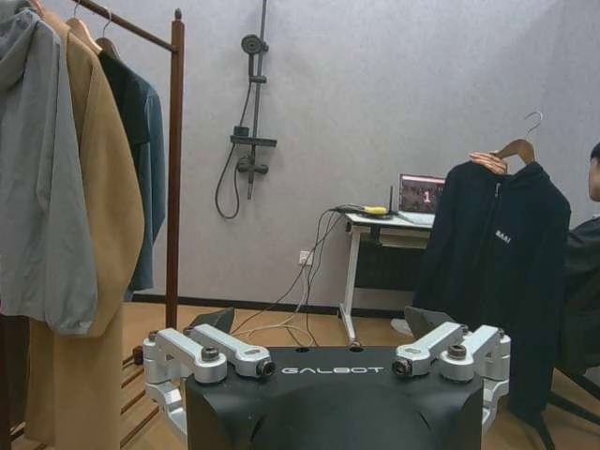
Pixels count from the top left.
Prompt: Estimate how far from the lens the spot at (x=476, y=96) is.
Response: 2.31 metres.

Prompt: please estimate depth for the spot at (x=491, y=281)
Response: 1.11 metres.

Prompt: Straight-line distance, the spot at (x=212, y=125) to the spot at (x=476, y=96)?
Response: 1.66 metres.

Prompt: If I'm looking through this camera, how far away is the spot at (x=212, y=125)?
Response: 2.27 metres.

